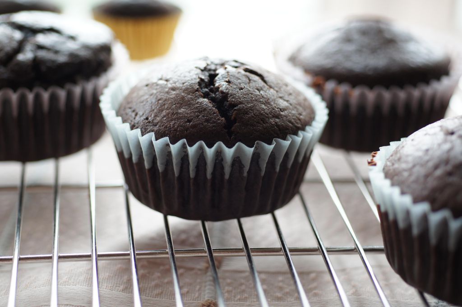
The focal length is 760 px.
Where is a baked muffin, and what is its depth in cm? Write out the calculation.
Location: (213, 137)
Endpoints: (110, 130), (315, 142)
Size in the image = √((315 - 110)² + (142 - 130)²) = 205 px
Physical size ≈ 6.5 cm
Depth = focal length × physical size / size in the image = 760 × 6.5 / 205 = 24.1 cm
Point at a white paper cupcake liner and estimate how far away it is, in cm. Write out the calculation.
Location: (209, 165)
Endpoints: (120, 156), (303, 173)
Size in the image = √((303 - 120)² + (173 - 156)²) = 184 px
Physical size ≈ 5.8 cm
Depth = focal length × physical size / size in the image = 760 × 5.8 / 184 = 24.0 cm
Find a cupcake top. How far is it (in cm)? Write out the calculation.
Location: (215, 103)
Endpoints: (122, 100), (312, 109)
Size in the image = √((312 - 122)² + (109 - 100)²) = 190 px
Physical size ≈ 6.0 cm
Depth = focal length × physical size / size in the image = 760 × 6.0 / 190 = 24.0 cm
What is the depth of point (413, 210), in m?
0.203
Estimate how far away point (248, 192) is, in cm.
24.0
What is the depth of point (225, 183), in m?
0.237
